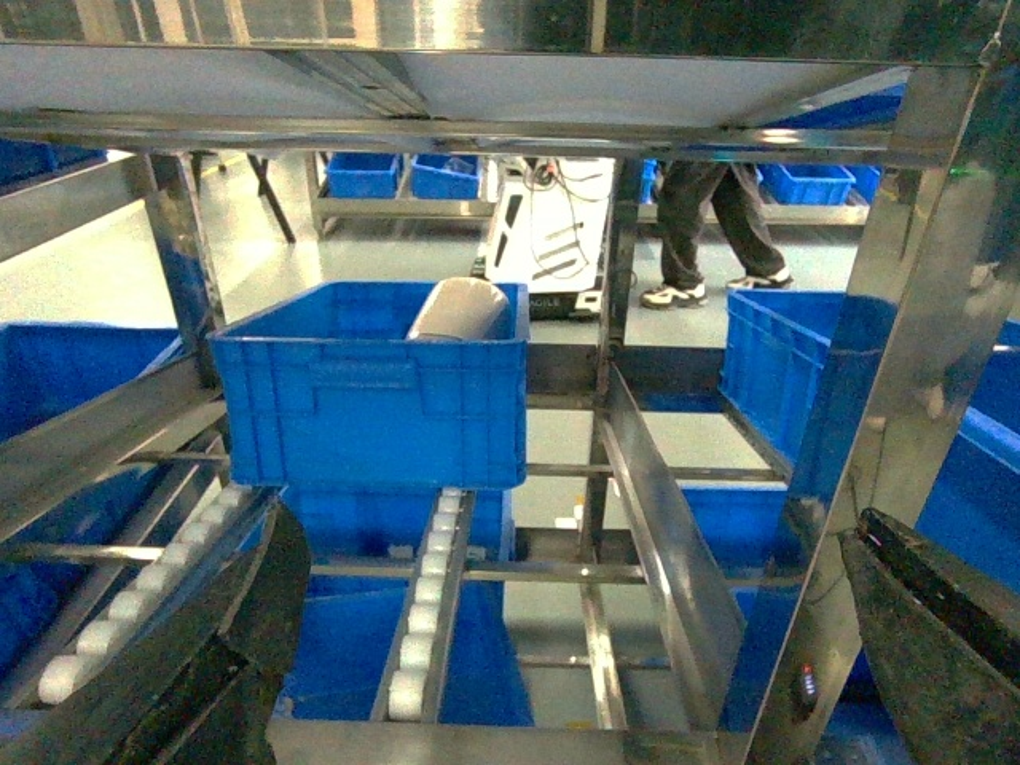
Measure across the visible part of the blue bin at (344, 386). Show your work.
Actual size ~ 30.3 cm
Edge pixels: (223, 386), (525, 386)
Size in the image = 525 - 223 = 302 px
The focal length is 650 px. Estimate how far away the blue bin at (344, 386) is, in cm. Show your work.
Distance = focal length * actual size / size in the image = 650 * 30.3 / 302 = 65.2 cm
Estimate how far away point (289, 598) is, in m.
0.093
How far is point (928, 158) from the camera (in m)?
0.195
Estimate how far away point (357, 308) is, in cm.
101.3
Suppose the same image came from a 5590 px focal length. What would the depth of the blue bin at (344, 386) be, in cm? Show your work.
Distance = focal length * actual size / size in the image = 5590 * 30.3 / 302 = 560.9 cm
